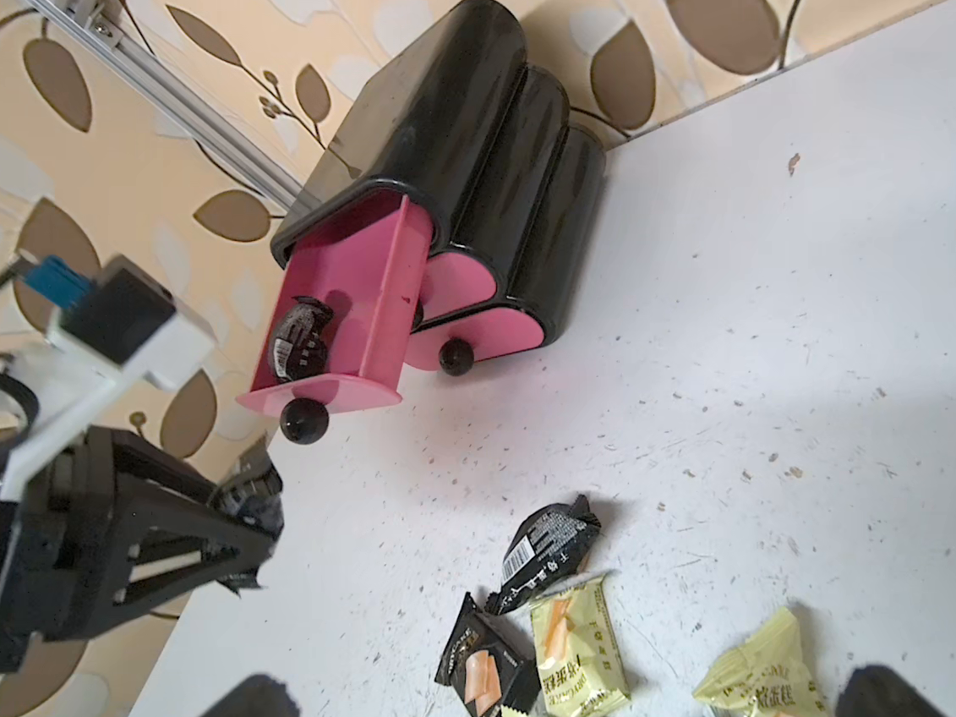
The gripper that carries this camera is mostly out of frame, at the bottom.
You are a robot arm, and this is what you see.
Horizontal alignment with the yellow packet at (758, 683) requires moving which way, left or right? right
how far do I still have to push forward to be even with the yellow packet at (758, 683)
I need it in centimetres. 9.2
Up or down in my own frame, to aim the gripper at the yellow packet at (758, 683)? down
